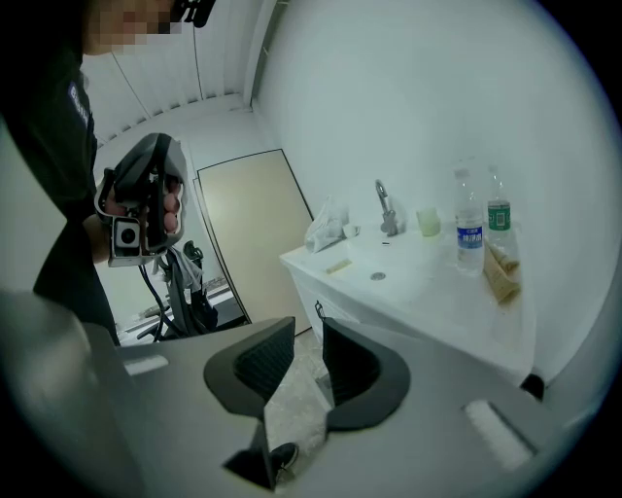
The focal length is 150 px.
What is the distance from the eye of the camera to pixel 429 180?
0.438 metres

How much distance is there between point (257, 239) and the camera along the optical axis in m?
1.221

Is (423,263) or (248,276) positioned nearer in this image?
(423,263)

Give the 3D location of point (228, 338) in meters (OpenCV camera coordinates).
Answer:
(-0.043, 0.050, 0.067)

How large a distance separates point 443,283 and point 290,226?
3.836 feet

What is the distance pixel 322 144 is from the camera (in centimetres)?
87.2

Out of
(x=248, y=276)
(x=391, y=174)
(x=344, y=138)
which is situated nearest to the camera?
(x=391, y=174)

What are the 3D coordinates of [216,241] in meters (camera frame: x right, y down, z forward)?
(-0.775, -0.043, 1.126)

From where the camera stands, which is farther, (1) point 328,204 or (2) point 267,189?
(2) point 267,189

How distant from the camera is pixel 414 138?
41.2 cm

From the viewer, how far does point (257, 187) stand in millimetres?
1264

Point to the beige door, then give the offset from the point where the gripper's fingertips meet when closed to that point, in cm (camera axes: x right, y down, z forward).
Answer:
(255, 227), offset (-45.1, -22.3, 112.0)

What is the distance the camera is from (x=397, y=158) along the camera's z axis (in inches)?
20.06

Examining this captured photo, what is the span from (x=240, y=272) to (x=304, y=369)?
0.904m

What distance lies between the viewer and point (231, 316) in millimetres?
1622

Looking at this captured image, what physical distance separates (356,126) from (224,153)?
1.488 meters

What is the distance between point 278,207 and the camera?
1.304 metres

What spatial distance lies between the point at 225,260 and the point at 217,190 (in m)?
0.635
